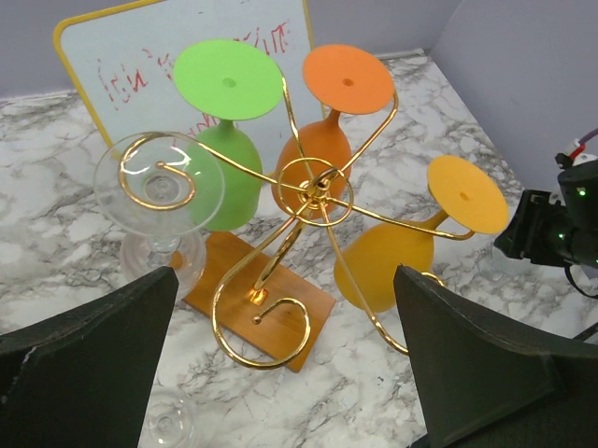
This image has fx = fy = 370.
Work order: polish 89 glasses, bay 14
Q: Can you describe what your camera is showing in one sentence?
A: A gold wire rack with a wooden base holds upside-down green, orange, yellow and clear glasses on a marble-patterned surface, with a whiteboard behind it and dark gripper fingers in front.
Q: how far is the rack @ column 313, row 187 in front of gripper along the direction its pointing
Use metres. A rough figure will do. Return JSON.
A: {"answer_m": 0.11}
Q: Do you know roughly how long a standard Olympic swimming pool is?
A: A standard Olympic swimming pool is 50 metres long.
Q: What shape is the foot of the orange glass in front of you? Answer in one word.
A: Round
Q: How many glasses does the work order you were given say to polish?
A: The work order says to polish 89 glasses.
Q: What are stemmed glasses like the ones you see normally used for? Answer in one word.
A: Drinking
